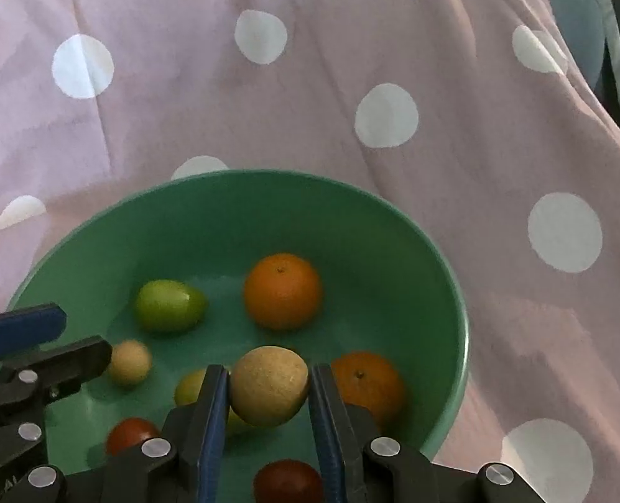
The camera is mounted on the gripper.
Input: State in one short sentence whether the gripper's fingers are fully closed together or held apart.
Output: The gripper's fingers are held apart, with a round tan item between them.
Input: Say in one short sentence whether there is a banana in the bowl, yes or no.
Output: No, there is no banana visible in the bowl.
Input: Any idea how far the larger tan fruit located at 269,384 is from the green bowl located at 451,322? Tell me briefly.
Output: That's roughly 7.4 cm.
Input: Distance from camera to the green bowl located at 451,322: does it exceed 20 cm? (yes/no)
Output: No.
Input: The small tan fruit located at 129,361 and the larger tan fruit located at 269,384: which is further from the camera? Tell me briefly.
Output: The small tan fruit sits farther back.
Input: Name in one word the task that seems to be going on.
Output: Sorting
